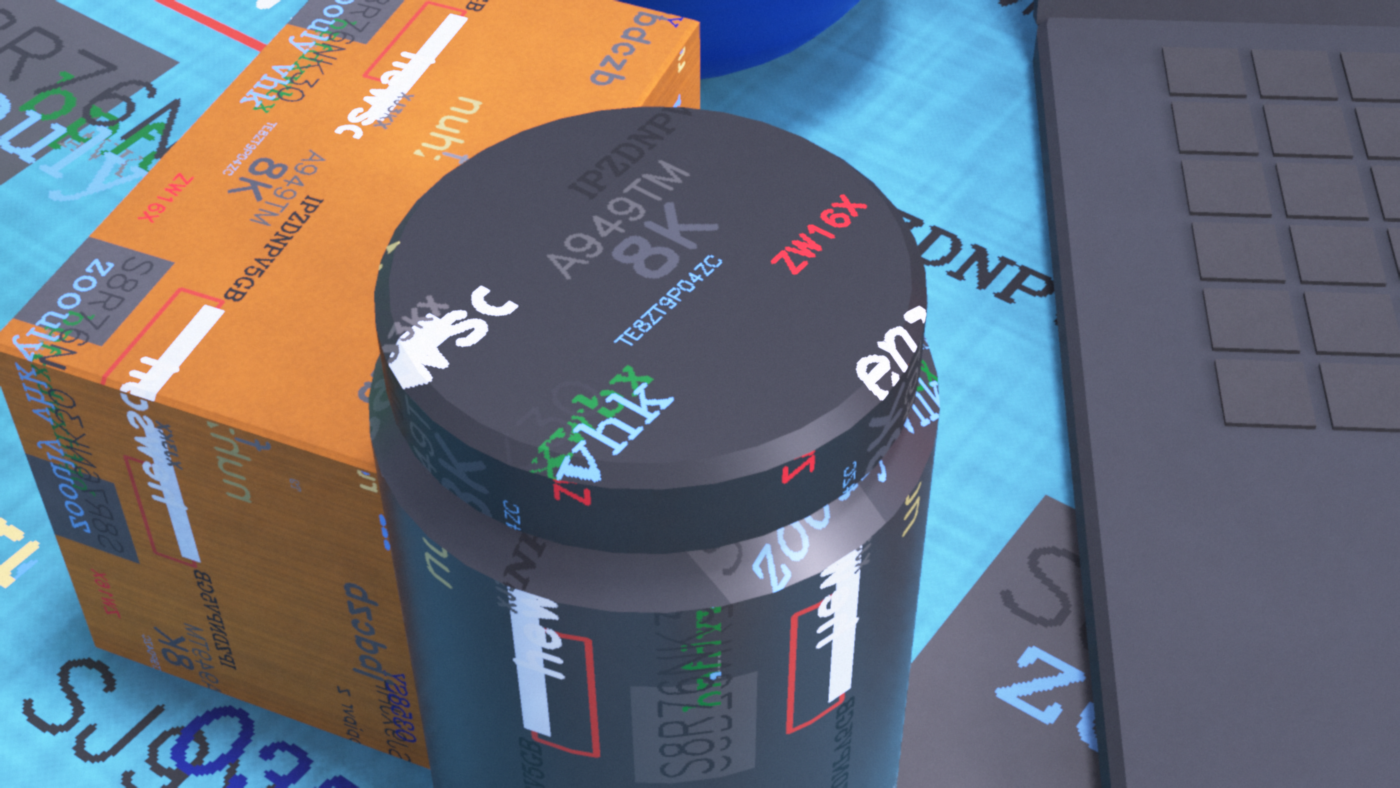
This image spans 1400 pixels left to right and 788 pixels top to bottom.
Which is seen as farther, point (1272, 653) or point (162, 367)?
point (1272, 653)

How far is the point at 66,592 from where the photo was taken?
35.6 centimetres

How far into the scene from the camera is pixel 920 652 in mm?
346

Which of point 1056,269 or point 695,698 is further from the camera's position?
point 1056,269

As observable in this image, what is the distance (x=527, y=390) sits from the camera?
0.748ft

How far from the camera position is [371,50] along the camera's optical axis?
0.34 meters

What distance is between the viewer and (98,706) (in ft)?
1.11

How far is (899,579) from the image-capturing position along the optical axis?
255mm

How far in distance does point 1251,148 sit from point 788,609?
220 mm

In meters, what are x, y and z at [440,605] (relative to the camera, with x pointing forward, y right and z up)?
(0.248, -0.032, -0.026)

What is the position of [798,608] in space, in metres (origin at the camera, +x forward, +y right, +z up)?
(0.238, 0.011, -0.025)

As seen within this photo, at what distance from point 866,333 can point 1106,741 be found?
0.12 metres

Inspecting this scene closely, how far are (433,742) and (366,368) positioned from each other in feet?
0.17

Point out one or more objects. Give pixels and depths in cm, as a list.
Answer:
- jar [656, 457]: 22.1 cm

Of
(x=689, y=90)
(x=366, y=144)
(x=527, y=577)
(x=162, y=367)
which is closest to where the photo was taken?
(x=527, y=577)

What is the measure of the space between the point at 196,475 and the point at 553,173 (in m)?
0.08

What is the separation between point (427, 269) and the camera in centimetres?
24.2

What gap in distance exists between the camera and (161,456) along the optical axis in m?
0.30
